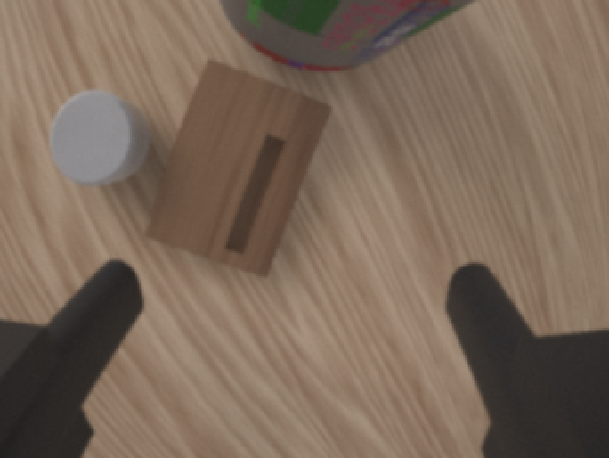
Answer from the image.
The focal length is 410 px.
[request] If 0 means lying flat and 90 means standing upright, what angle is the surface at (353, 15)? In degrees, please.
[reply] 90 deg
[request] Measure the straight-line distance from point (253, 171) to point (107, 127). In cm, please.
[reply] 5 centimeters
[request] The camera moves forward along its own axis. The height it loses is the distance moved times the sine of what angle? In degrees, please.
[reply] 76 deg
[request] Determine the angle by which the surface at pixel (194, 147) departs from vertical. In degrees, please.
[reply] 90 deg
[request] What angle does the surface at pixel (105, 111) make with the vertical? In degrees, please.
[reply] 90 deg
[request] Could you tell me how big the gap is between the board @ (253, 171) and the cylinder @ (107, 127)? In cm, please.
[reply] 1 centimeter
